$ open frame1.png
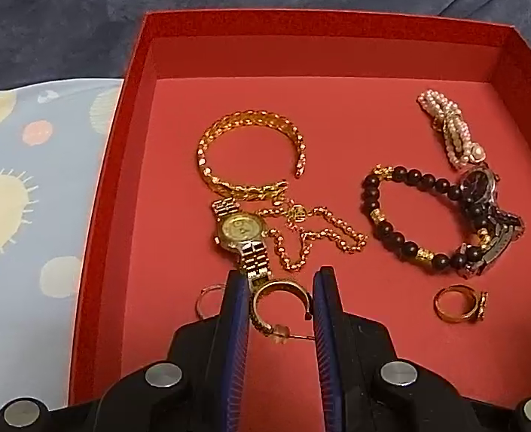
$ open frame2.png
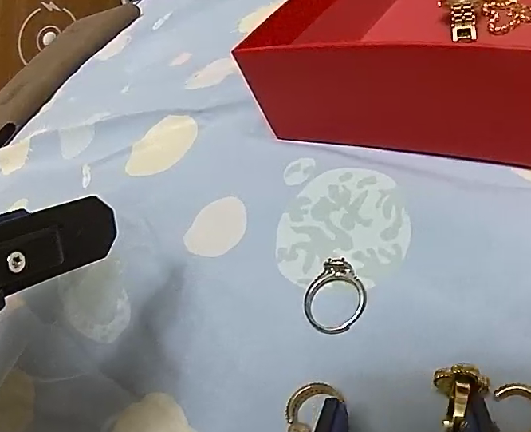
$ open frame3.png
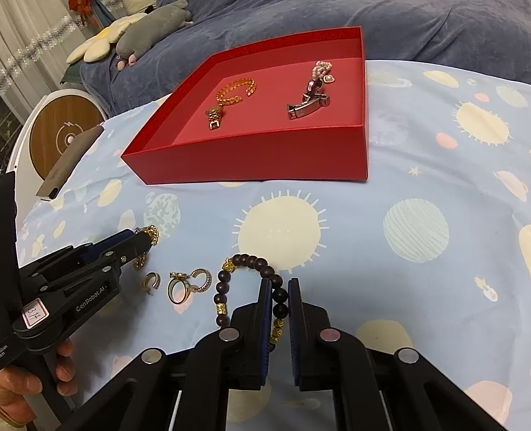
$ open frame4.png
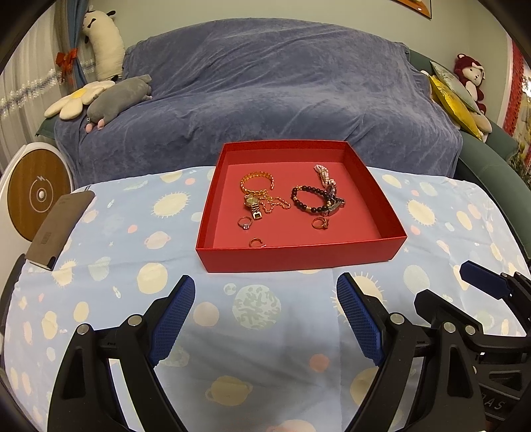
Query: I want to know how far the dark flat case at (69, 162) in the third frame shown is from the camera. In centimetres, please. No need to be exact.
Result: Close to 44 cm.
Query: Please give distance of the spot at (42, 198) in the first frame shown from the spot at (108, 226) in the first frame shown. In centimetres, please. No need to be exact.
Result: Around 7 cm, point to point.
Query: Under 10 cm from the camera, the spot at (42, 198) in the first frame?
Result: no
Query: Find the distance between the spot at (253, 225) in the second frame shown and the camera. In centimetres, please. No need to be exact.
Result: Close to 19 cm.
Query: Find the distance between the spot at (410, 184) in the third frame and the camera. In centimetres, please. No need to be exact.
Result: Roughly 16 cm.
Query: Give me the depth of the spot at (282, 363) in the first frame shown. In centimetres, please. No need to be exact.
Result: The spot at (282, 363) in the first frame shown sits about 18 cm away.
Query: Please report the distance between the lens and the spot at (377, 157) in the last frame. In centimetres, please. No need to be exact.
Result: 76 cm.
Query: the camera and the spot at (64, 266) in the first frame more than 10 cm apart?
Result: yes
